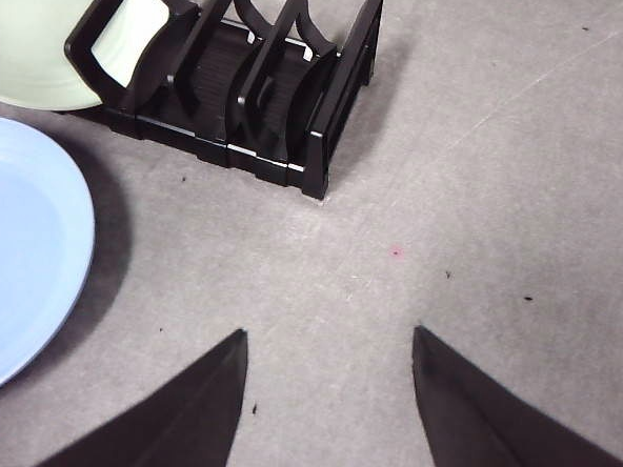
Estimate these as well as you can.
The real-world distance between the grey table at pixel (487, 189) and the blue plate at pixel (24, 252) is approximately 32.0 centimeters.
As far as I can tell, the blue plate at pixel (24, 252) is 32.2 centimeters from the camera.
Going straight from the spot at (330, 390) to the spot at (254, 189) covers 14.8 centimeters.
From where the picture was taken, the spot at (405, 458) is about 27.7 centimeters away.
The z-distance from the camera to the grey table at pixel (487, 189) is 34.0 centimeters.
Relative to the camera, the spot at (336, 299) sits at a depth of 31.2 centimeters.
